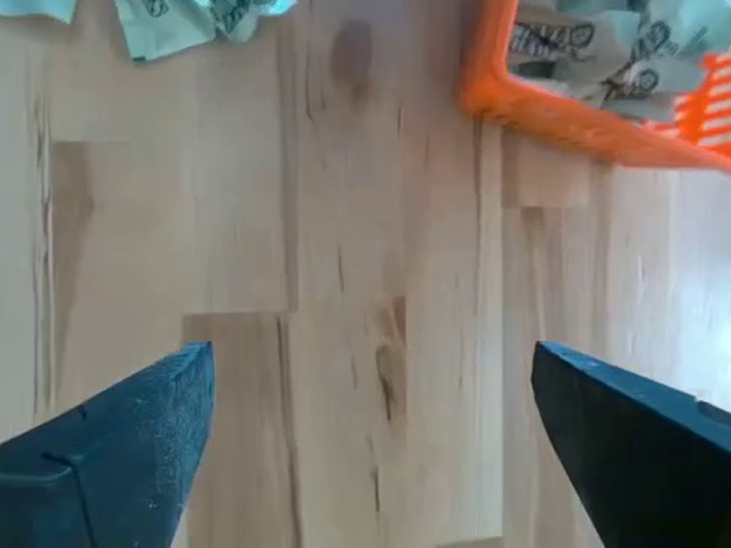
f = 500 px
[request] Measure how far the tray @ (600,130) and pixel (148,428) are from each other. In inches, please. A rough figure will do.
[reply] 7 inches.
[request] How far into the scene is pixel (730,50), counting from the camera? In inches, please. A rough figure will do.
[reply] 8 inches.
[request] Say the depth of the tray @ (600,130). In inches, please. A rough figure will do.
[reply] 7 inches.
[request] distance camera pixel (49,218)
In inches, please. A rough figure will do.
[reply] 7 inches.
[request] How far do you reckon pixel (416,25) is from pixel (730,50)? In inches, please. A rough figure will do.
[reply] 5 inches.
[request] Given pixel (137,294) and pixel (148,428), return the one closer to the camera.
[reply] Pixel (148,428).
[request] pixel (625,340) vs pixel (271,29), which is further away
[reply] Pixel (625,340).
